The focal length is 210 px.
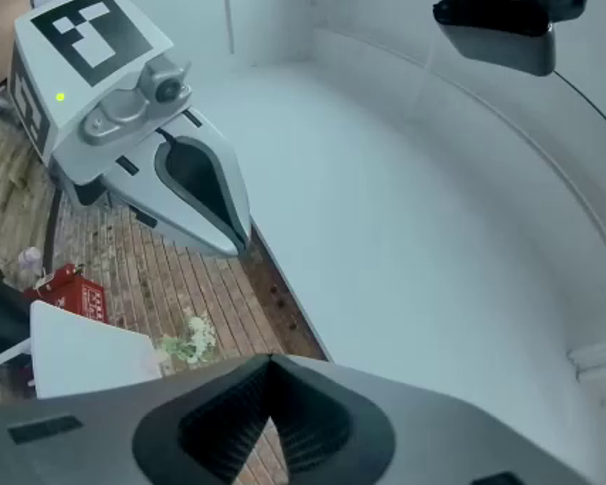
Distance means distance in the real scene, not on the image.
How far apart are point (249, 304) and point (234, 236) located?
0.865 metres

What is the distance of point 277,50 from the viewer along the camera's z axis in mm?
2062

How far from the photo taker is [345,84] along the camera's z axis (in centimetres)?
197.0

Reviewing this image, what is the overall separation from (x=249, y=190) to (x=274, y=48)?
2.233 meters

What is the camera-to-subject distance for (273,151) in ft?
4.180

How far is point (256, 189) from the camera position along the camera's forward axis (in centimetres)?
109.7

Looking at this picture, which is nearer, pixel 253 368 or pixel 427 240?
pixel 253 368

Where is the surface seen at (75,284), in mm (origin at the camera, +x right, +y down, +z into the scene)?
(-1025, 192, 649)

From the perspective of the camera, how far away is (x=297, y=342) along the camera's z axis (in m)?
0.877

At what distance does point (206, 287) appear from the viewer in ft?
3.090

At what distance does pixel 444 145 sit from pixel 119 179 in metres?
2.085

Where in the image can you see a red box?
[70, 297]

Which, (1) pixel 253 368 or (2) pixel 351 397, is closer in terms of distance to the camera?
(2) pixel 351 397

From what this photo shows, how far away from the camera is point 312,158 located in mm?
1273

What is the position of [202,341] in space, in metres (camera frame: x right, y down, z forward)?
(-0.377, 0.381, 0.717)

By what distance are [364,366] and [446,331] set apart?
0.419 meters

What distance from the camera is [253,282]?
0.984 meters

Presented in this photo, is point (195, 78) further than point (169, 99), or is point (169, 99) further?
point (195, 78)
